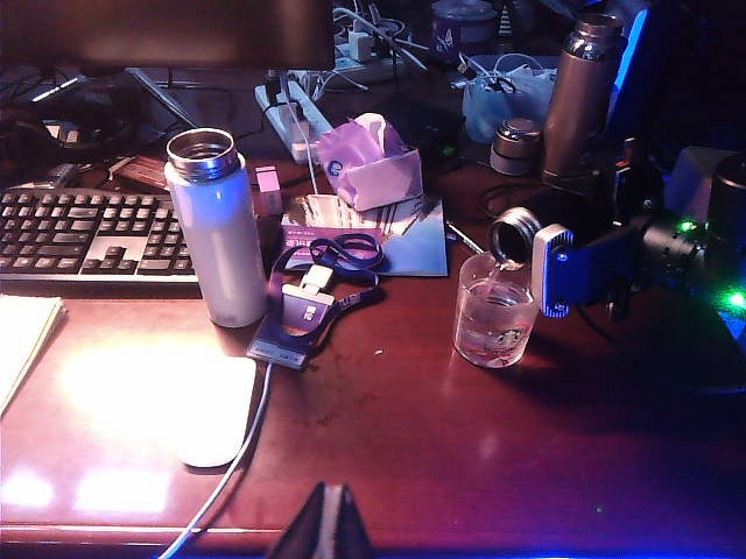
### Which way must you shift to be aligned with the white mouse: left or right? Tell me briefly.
Left, judging by the image.

